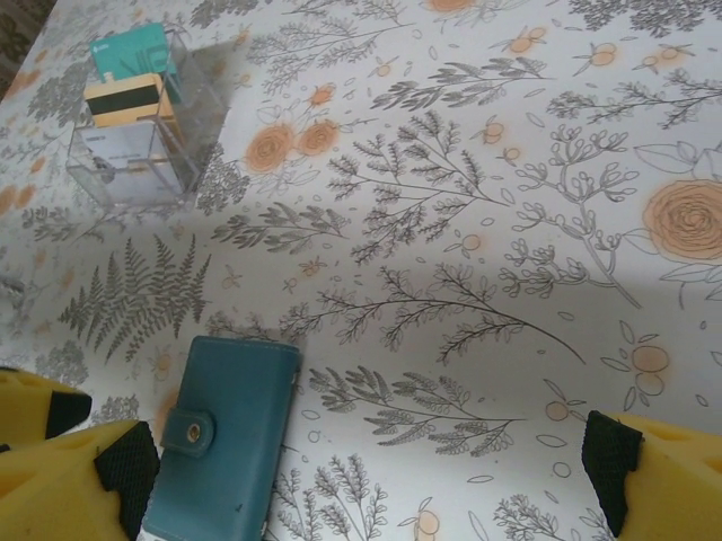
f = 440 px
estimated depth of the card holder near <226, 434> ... 0.226 metres.
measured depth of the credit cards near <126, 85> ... 0.326 metres.
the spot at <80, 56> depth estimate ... 0.529 metres.
